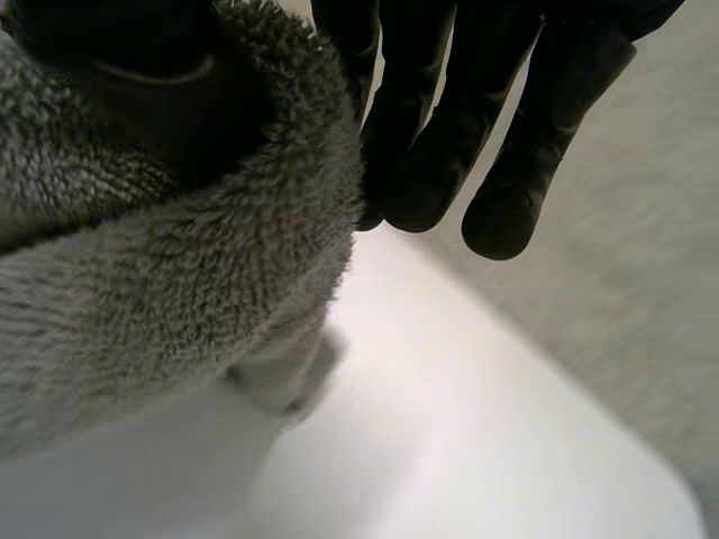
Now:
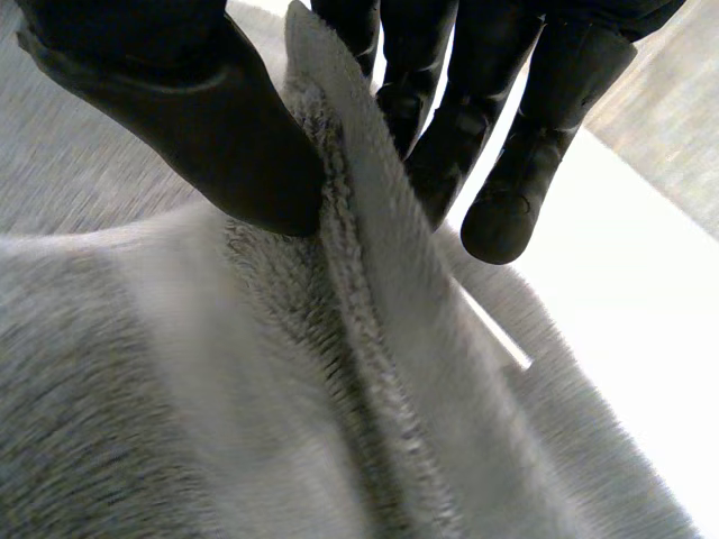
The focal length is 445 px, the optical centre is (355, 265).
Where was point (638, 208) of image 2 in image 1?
[391, 254]
